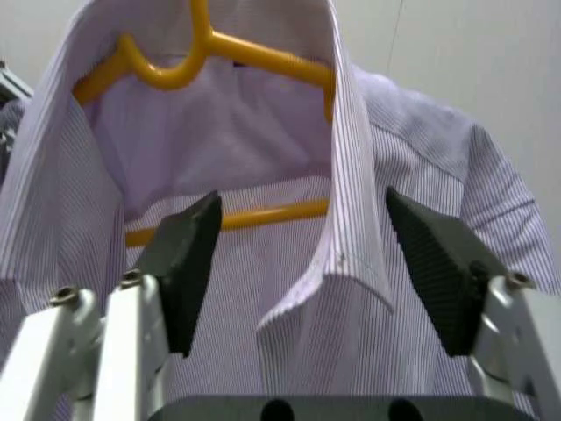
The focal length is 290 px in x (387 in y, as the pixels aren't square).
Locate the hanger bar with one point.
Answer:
[263,216]

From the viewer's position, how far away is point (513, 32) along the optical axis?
53.7 cm

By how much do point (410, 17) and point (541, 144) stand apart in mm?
313

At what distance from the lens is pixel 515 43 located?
53.4 cm

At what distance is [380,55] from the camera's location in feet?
2.089

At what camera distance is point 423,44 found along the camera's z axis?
0.601 m

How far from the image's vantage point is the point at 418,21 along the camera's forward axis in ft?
2.000

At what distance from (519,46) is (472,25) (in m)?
0.086

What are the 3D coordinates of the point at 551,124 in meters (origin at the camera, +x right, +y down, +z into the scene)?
(0.487, -0.116, 0.499)

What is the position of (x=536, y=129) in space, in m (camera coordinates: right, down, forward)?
(0.467, -0.112, 0.507)

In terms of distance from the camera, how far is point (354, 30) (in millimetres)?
667

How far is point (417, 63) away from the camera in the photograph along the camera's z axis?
1.977 ft

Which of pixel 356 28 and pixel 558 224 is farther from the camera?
pixel 356 28

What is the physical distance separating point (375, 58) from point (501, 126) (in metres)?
0.269

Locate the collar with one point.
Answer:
[351,203]

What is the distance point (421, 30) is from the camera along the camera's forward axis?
0.606m

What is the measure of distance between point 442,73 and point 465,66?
42 millimetres
